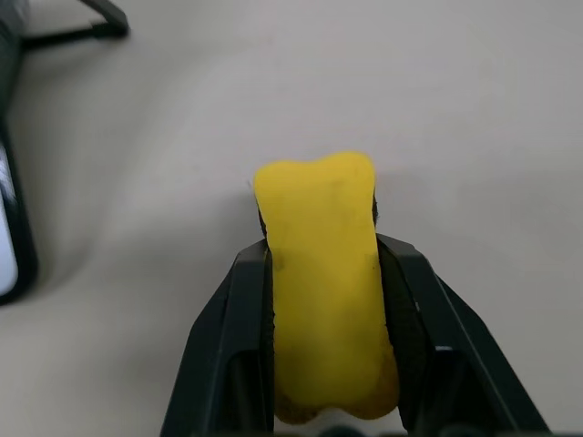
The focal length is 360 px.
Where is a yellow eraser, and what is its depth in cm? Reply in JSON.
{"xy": [323, 274], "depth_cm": 8.6}
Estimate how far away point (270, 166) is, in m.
0.103
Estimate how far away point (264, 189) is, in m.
0.100
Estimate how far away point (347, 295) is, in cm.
8.4
